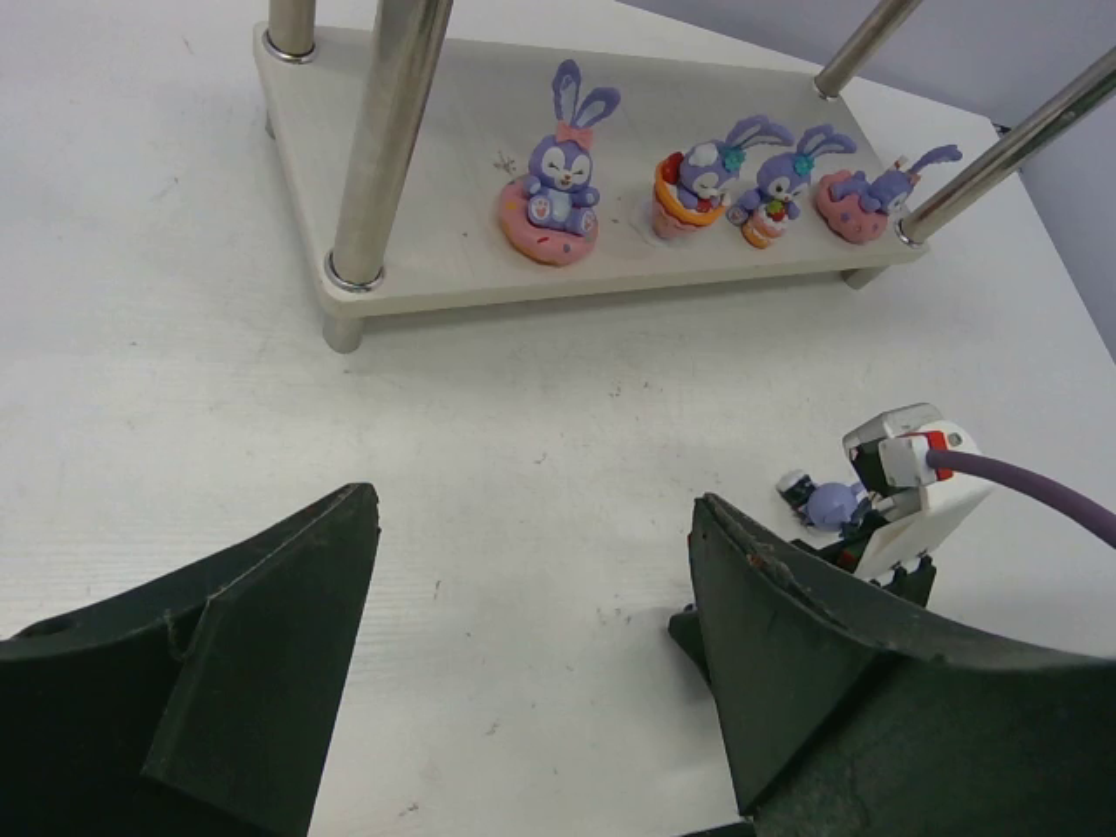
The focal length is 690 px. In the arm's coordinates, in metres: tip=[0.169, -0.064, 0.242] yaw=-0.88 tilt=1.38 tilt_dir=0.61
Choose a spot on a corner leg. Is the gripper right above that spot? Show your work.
Corner leg: at (342, 335)
Where the gripper would land: (373, 655)
Gap right in the image ≈ -0.043 m
Gap up in the image ≈ 0.166 m
Image right, in the arm's axes = (cos(yaw), sin(yaw)) = (cos(-0.88), sin(-0.88)) = (0.637, -0.771)
Image up, in the arm's axes = (-sin(yaw), cos(yaw)) = (0.771, 0.637)
Move = gap right × image right + gap up × image up = -0.043 × (0.637, -0.771) + 0.166 × (0.771, 0.637) = (0.101, 0.139) m
New position = tip + move = (0.169, -0.064) + (0.101, 0.139) = (0.270, 0.075) m
Distance to move = √(0.101² + 0.139²) = 0.172 m
Lined up (within 0.02 m)? 0.172 ≥ 0.02, so no
